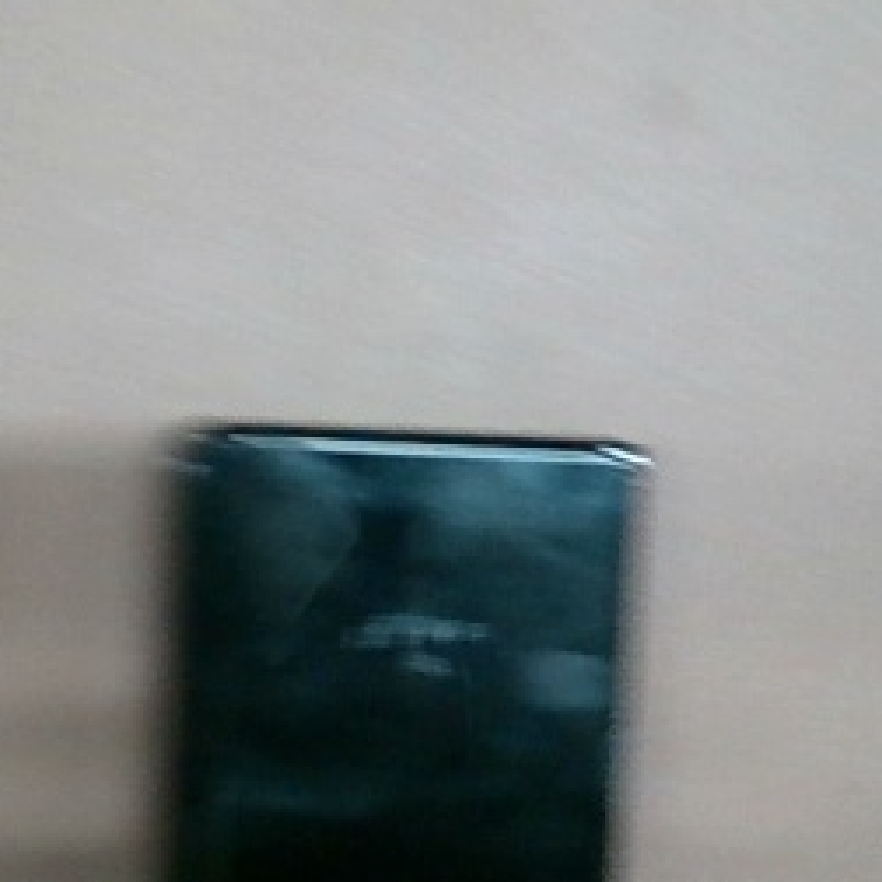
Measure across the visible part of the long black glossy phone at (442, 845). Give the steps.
Real size ≈ 7.3 cm
Endpoints: (170, 832), (607, 853)
Size in the image = sqrt((607 - 170)^2 + (853 - 832)^2) = 438 px
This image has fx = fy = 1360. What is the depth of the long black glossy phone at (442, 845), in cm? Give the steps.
Depth = focal length * real size / size in the image = 1360 * 7.3 / 438 = 22.7 cm
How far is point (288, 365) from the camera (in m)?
0.217
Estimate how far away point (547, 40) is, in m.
0.223
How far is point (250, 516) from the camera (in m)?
0.215
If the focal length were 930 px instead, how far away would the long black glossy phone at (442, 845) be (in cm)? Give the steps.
Depth = focal length * real size / size in the image = 930 * 7.3 / 438 = 15.5 cm
